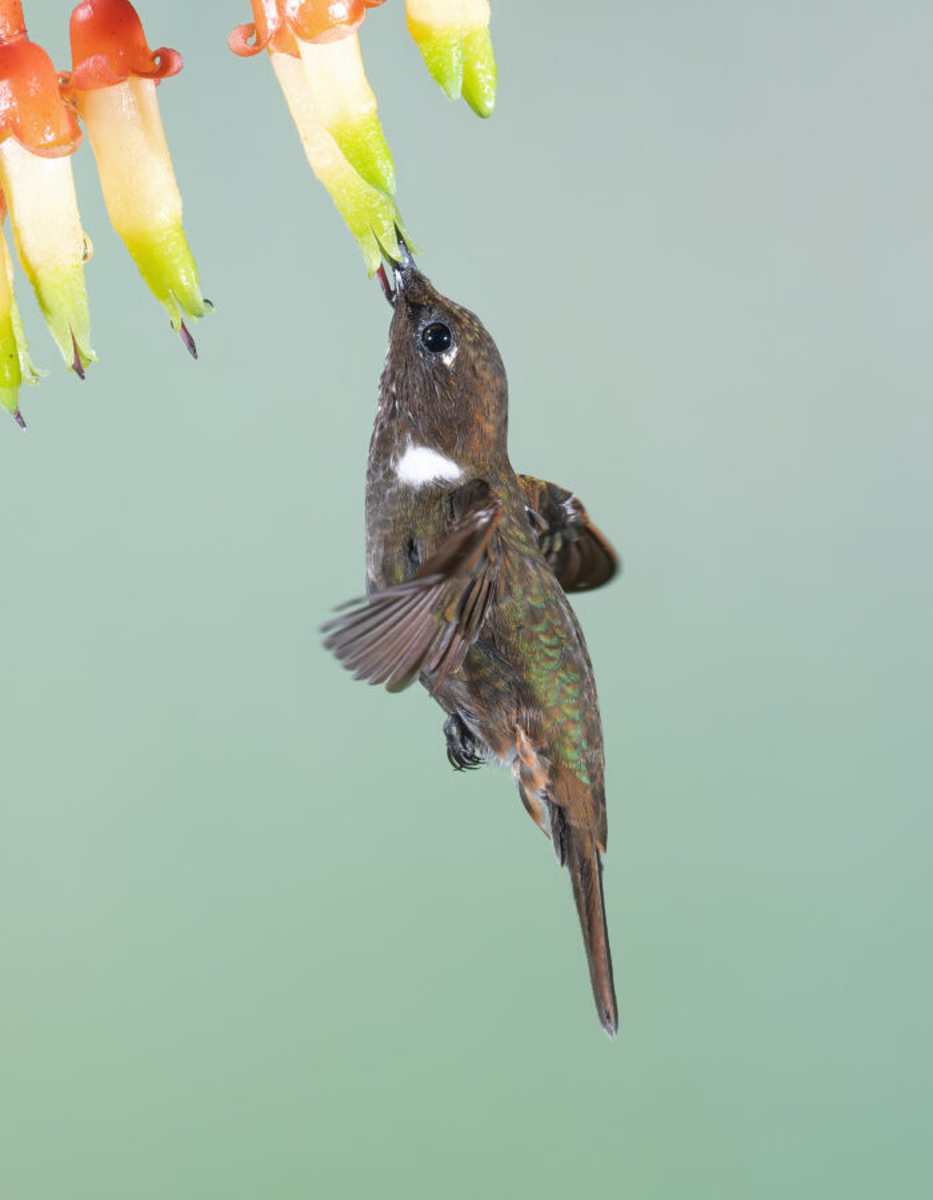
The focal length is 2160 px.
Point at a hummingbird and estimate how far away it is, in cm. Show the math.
Position in the image: (483, 591)
Endpoints: (403, 244), (611, 1034)
Apparent size = sqrt((611 - 403)^2 + (1034 - 244)^2) = 817 px
True size: about 9.5 cm
Depth = focal length * true size / apparent size = 2160 * 9.5 / 817 = 25.1 cm
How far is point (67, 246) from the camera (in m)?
0.22
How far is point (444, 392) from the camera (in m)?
0.24
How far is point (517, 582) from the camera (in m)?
0.26
